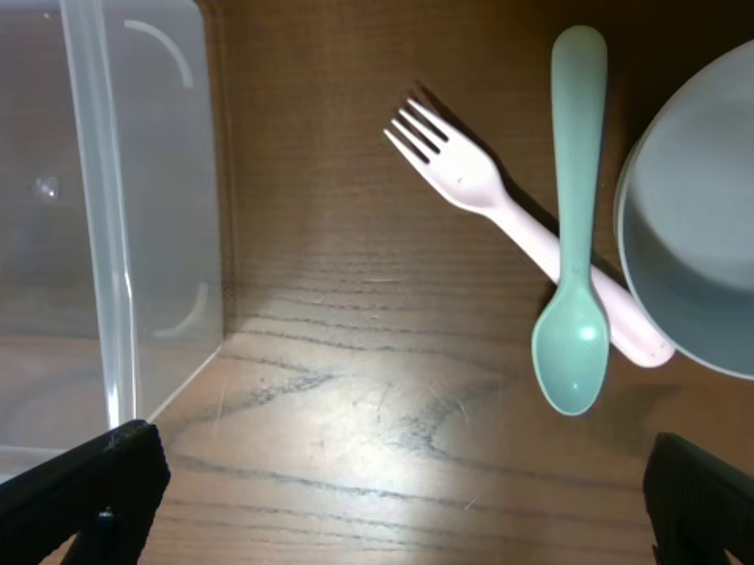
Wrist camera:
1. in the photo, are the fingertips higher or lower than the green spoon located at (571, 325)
lower
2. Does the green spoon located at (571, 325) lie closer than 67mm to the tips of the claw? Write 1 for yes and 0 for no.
0
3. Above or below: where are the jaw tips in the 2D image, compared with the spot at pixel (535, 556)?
above
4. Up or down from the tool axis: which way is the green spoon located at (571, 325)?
down
